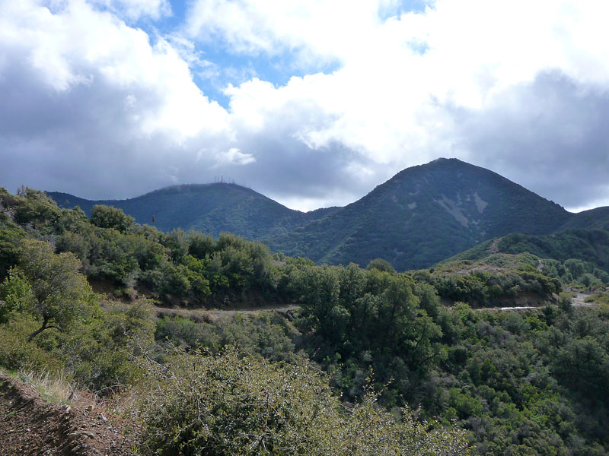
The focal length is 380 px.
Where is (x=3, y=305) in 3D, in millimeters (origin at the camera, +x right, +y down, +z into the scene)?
(-9436, 2422, 11867)

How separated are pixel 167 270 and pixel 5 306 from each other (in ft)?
47.7

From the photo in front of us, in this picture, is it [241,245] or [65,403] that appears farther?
[241,245]

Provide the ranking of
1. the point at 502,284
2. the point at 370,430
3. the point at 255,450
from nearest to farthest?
the point at 255,450, the point at 370,430, the point at 502,284

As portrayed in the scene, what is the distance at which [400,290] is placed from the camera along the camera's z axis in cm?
2650

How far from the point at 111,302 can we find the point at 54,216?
31.5ft

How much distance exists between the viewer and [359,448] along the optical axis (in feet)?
15.8

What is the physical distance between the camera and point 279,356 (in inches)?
828

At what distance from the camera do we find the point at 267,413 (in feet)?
14.8

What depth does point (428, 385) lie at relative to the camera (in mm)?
23375

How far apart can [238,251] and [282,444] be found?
88.9 feet

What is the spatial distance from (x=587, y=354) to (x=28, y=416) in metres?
31.4

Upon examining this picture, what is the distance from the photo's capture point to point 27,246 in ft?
42.4

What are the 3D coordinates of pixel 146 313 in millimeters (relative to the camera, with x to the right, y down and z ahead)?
(-5808, 3149, 13922)

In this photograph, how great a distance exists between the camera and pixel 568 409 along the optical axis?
891 inches

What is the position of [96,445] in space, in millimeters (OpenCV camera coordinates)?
(-2532, 2653, 4605)

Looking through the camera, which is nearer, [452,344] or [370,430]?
[370,430]

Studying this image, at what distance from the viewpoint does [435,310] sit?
29188 mm

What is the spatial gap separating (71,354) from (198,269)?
1773cm

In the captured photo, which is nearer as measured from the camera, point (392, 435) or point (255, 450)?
point (255, 450)

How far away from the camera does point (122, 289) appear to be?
23.4m

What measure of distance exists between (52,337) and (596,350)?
31.2m

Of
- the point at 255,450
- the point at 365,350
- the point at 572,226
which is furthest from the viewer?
the point at 572,226
